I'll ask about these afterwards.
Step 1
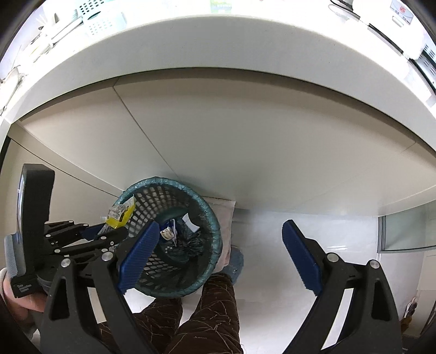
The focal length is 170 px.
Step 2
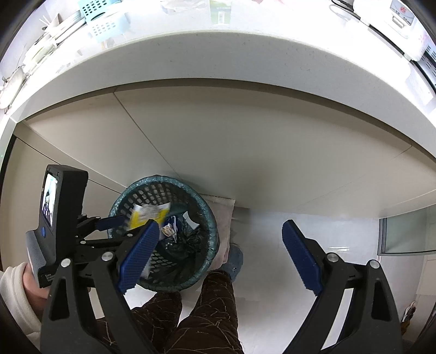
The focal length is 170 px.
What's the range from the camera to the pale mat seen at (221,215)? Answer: roughly 0.567 m
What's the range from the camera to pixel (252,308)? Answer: roughly 0.696 m
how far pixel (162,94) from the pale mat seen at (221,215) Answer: roughly 0.478 m
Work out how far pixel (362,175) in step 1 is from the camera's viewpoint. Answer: roughly 0.225 m
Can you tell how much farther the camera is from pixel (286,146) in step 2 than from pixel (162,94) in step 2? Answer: roughly 0.057 m
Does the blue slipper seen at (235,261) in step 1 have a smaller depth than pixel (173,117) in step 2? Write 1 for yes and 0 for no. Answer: 0
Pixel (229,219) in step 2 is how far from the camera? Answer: roughly 0.578 m
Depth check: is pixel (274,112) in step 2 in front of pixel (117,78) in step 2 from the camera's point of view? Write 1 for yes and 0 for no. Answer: 0
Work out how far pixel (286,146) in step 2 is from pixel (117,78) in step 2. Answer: roughly 0.197 m
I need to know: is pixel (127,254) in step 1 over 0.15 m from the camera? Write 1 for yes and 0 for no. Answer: 0
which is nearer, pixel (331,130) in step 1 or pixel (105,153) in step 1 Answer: pixel (331,130) in step 1
